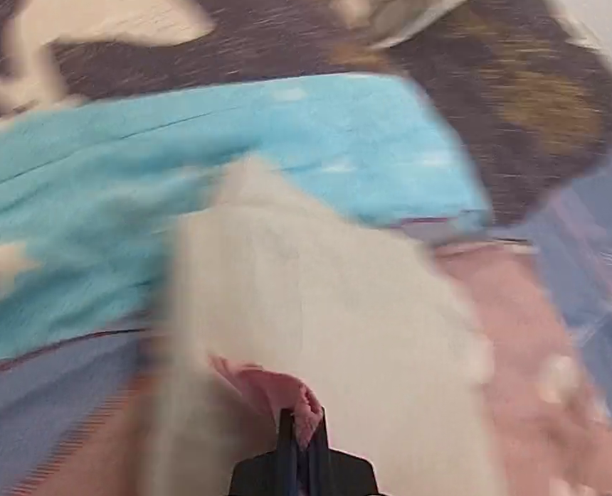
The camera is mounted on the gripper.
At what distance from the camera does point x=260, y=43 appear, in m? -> Somewhere near 0.382 metres.
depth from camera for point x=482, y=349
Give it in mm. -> Around 370 millimetres.
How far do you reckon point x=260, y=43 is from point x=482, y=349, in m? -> Best guess: 0.350 metres.
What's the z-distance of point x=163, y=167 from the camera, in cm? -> It's roughly 23.9 centimetres from the lens.
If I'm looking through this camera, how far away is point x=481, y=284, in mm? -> Roughly 398 millimetres from the viewpoint.
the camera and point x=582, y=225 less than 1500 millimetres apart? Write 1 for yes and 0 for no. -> 1
